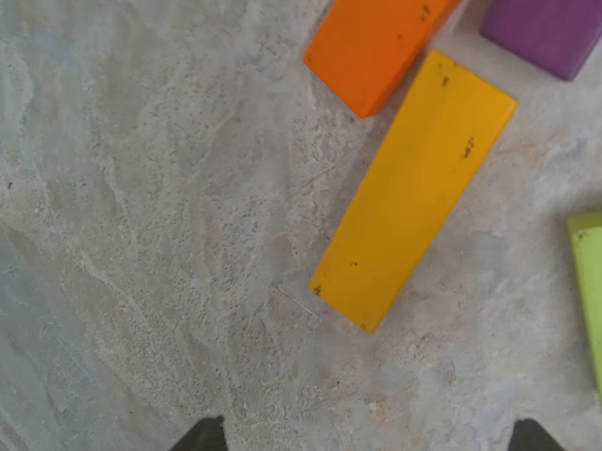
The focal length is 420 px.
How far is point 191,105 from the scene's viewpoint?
6.95 inches

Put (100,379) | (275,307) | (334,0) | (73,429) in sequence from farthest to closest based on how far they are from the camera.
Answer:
(73,429) > (100,379) > (275,307) > (334,0)

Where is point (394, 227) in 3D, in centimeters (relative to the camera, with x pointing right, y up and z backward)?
(3.1, -0.1, -13.3)

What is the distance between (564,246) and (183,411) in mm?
200

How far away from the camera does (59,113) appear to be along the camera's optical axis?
216mm

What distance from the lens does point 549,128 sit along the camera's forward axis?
0.375 ft

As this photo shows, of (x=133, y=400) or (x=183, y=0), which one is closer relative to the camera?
(x=183, y=0)

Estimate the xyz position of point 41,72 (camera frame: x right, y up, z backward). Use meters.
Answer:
(-0.117, 0.068, -0.213)

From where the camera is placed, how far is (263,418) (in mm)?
208

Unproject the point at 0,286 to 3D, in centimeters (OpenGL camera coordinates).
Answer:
(-17.3, -3.2, -28.4)

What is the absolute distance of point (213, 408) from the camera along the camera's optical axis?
8.79 inches

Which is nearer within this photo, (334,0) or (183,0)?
(334,0)

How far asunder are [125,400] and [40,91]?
0.517 ft

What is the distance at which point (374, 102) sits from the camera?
5.02 inches

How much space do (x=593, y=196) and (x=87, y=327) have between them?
252 millimetres

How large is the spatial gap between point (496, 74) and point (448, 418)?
121 mm

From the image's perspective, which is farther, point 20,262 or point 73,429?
point 73,429

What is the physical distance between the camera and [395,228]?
133 mm

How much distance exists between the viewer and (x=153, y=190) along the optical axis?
20.0 centimetres

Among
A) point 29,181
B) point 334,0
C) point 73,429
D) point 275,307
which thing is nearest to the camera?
point 334,0

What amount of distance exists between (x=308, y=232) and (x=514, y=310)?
0.264 ft

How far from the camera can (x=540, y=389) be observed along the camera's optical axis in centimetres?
13.8

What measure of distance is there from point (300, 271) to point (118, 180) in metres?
0.098
